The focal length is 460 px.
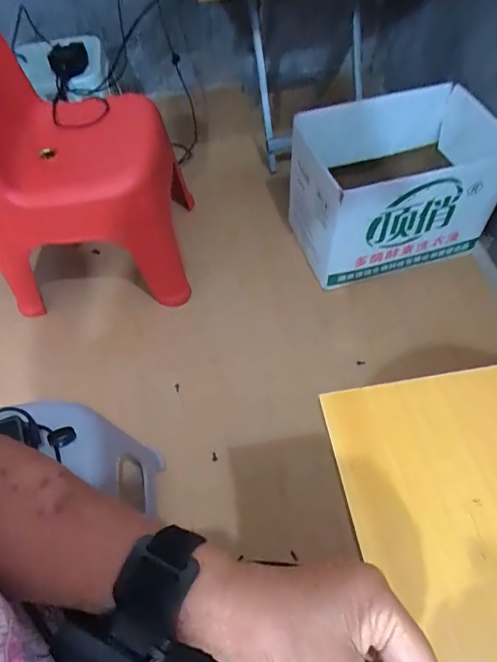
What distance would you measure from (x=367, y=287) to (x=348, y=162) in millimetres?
305

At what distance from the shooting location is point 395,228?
990 millimetres

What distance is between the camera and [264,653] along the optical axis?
0.662ft

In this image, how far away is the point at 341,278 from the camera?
3.538ft

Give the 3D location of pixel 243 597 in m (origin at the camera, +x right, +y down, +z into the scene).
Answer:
(-0.002, 0.130, 0.216)

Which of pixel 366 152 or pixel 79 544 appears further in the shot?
pixel 366 152

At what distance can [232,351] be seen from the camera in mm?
1183

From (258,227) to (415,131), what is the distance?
17.68 inches

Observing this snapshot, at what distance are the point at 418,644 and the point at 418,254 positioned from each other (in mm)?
988

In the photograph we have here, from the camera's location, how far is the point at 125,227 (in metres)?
0.95

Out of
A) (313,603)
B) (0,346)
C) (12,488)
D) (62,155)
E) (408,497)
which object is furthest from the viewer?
(0,346)

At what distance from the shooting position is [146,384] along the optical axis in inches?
51.94

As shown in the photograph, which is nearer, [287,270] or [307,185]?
[307,185]

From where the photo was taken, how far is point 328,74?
168.8cm

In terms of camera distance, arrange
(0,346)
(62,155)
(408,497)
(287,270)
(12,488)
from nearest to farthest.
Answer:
(12,488) < (408,497) < (62,155) < (287,270) < (0,346)

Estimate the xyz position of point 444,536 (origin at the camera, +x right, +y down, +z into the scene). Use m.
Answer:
(0.135, 0.142, 0.309)

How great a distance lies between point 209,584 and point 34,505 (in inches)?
3.99

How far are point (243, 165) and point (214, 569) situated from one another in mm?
1437

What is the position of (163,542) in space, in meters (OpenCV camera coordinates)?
(-0.045, 0.112, 0.236)

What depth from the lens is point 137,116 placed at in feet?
3.47

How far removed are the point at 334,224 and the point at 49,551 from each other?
2.784ft

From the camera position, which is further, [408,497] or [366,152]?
[366,152]

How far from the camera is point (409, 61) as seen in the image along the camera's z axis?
1541mm
